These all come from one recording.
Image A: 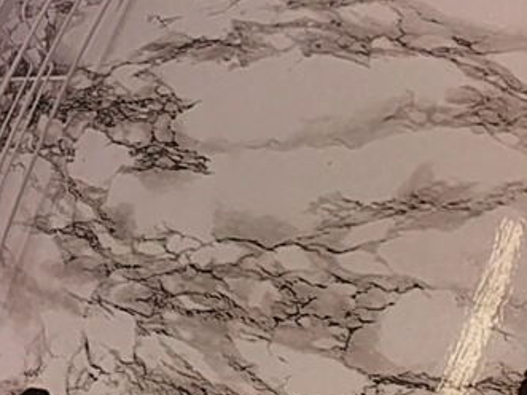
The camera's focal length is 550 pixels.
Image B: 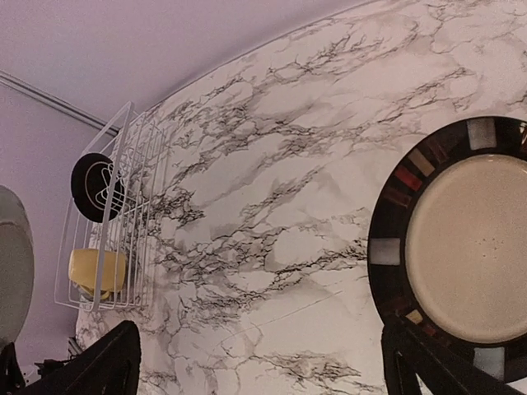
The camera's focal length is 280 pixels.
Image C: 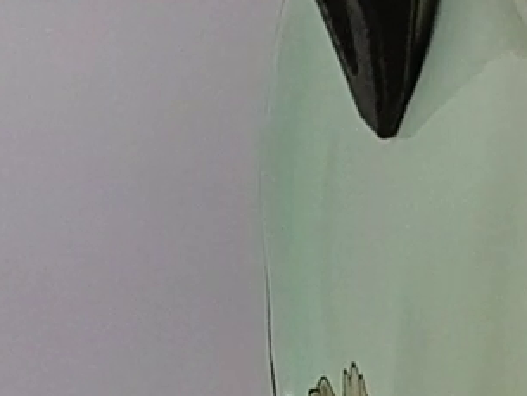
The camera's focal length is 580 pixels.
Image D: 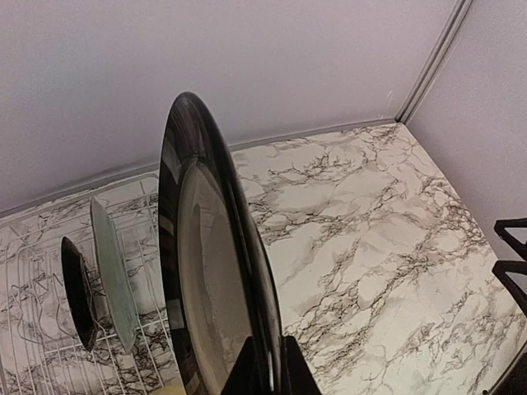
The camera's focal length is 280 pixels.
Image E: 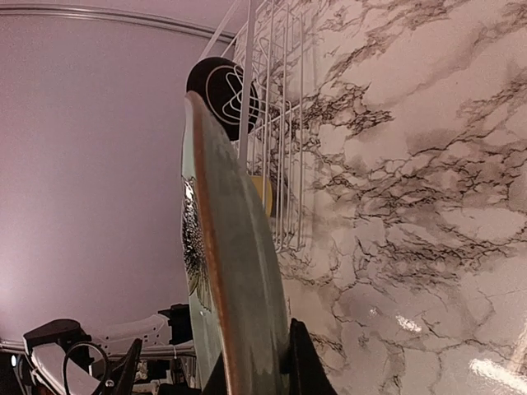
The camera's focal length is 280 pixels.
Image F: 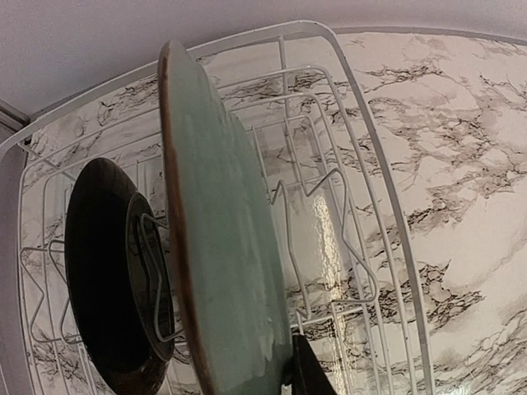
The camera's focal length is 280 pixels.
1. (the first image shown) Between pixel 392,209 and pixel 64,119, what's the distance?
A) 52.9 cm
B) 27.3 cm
B)
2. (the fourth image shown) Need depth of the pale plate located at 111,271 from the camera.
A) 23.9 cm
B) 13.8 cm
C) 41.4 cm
A)
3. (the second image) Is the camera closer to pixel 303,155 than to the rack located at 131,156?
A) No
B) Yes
B)
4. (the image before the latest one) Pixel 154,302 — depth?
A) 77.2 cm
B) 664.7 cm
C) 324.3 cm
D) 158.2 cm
A)
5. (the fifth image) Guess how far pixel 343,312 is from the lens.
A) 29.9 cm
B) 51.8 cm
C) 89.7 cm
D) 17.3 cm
A)
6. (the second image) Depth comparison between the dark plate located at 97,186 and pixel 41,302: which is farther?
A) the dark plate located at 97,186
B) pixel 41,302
B)
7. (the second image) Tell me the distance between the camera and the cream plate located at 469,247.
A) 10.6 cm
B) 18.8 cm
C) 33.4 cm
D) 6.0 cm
B)
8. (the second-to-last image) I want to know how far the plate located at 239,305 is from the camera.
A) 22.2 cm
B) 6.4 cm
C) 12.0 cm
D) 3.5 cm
B)
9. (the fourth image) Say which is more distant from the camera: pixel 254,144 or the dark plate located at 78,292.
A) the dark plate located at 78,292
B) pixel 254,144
B)
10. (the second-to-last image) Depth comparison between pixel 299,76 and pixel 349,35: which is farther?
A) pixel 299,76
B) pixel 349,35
A)
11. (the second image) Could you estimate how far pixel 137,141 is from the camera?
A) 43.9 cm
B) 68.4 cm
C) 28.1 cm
B)
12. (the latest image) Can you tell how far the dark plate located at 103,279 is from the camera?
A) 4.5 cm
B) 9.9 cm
B)
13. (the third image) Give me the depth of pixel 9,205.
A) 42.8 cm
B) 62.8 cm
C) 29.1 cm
B)
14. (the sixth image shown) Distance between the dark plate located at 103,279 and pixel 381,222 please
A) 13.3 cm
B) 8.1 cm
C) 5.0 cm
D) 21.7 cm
D)
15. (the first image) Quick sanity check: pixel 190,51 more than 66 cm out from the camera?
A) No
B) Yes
A)
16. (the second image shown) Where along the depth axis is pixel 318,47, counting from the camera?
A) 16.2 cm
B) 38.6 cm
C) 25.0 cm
B)
